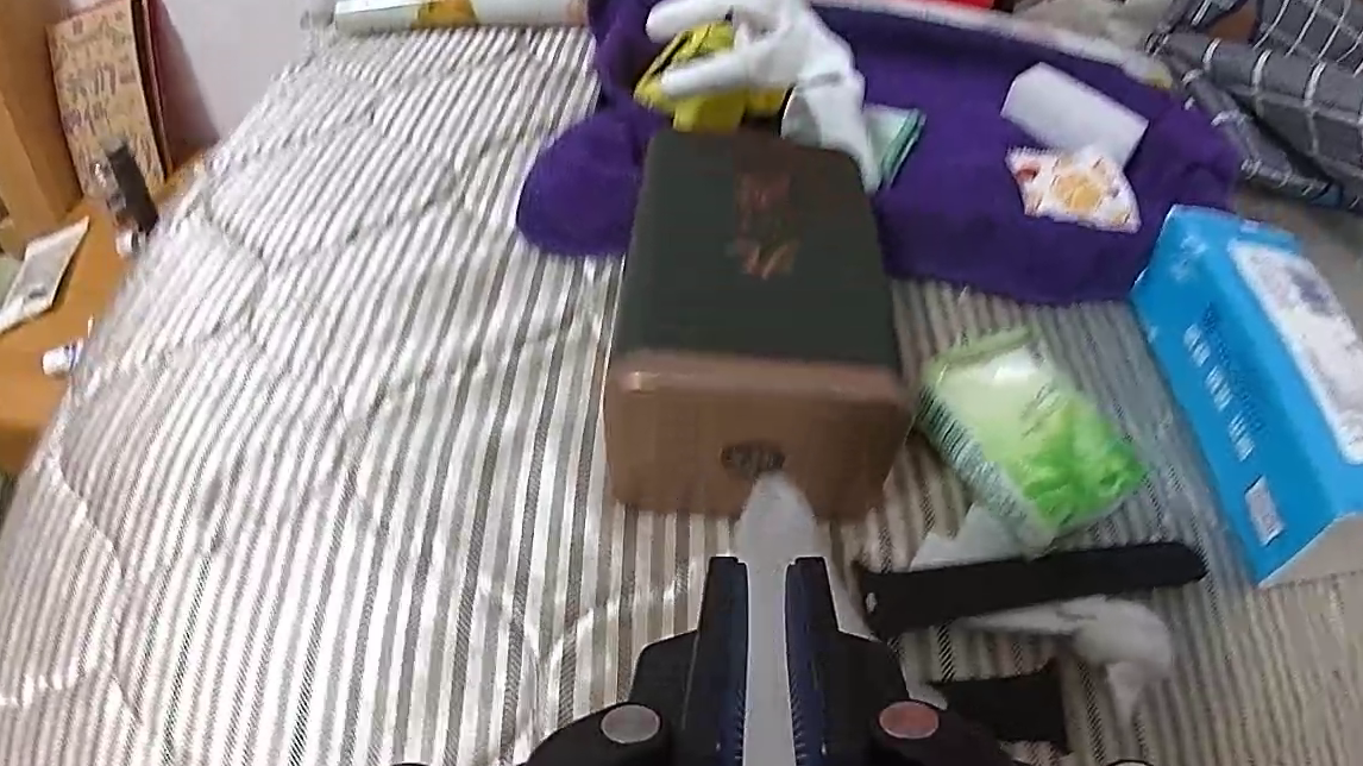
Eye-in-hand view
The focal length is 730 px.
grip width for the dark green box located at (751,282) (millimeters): 76
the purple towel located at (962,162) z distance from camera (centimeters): 36.0
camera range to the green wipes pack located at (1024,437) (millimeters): 227
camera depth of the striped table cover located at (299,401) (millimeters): 233
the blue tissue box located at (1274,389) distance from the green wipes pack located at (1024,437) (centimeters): 10.4
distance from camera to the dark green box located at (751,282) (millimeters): 202
